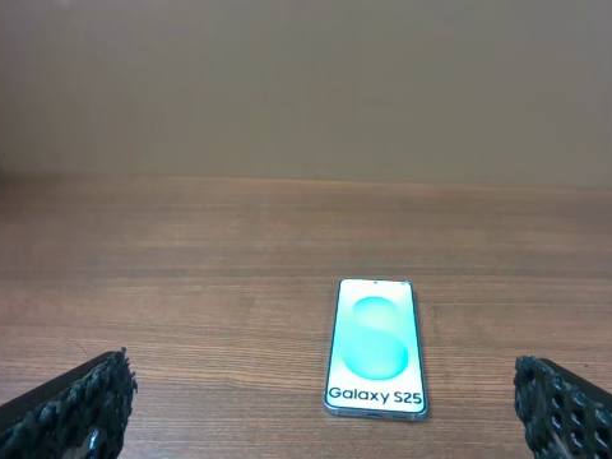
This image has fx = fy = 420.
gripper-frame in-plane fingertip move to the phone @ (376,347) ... right: 3.5 centimetres, then down: 15.2 centimetres
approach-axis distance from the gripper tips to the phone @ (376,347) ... 18.0 centimetres
